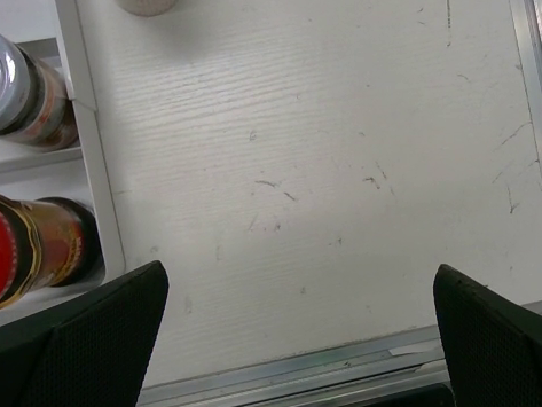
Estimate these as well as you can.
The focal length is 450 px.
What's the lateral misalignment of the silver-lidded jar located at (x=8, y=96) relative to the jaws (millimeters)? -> 168 millimeters to the left.
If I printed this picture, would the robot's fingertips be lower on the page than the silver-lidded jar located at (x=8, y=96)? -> Yes.
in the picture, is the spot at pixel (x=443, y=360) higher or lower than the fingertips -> Lower.
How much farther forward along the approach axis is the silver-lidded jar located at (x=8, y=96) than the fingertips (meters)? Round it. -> 0.13 meters.
